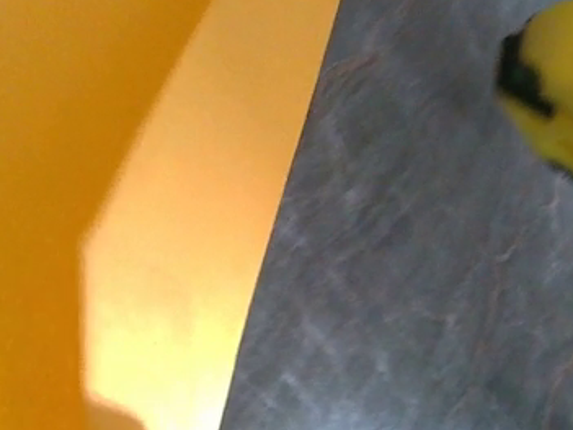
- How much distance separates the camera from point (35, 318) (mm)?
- 101 millimeters.
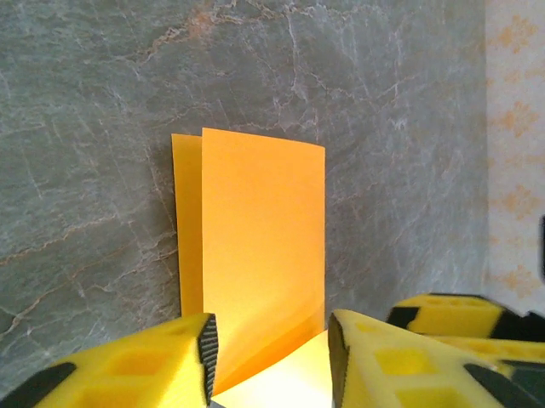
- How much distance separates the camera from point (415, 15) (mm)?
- 314 millimeters.
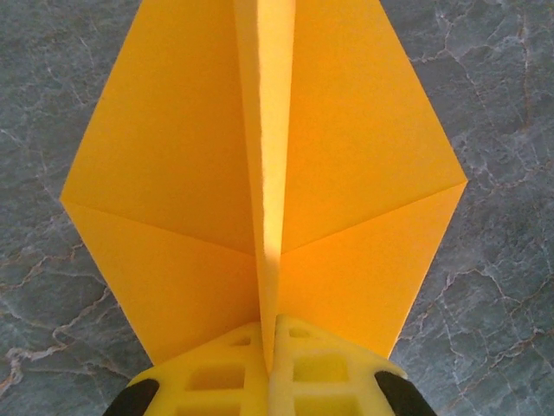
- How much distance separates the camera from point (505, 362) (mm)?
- 126 millimeters.
